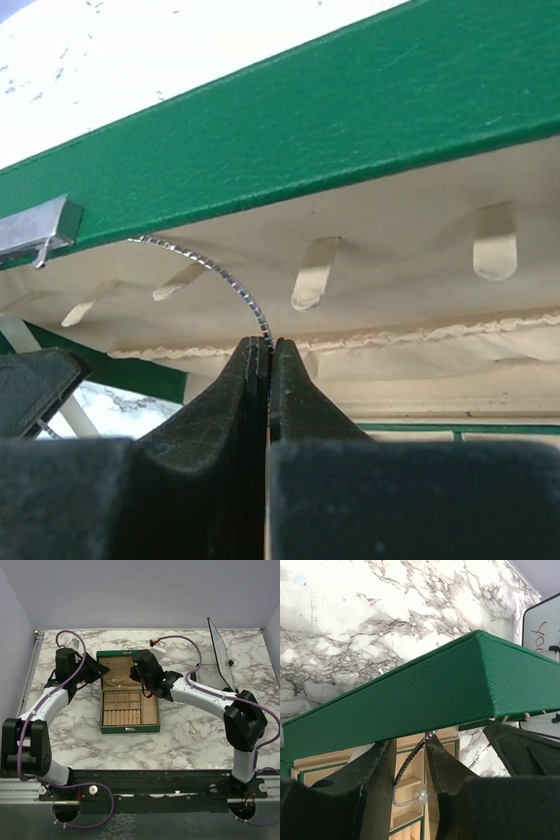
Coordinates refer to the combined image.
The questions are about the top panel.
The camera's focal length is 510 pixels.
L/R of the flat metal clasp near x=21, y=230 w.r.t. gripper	left
